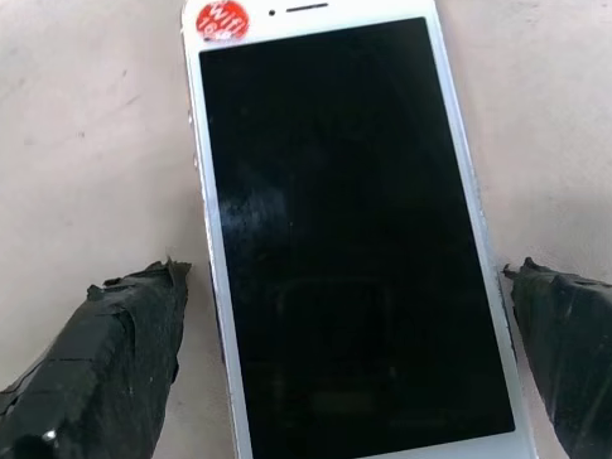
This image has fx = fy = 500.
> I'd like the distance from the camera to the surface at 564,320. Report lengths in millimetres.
roughly 79 mm
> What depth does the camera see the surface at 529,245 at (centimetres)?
roughly 10.7 cm
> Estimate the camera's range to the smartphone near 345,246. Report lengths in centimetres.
roughly 9.4 cm
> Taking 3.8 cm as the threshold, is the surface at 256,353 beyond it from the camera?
yes
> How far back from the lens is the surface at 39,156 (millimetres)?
roughly 114 mm
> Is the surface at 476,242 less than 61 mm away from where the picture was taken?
no
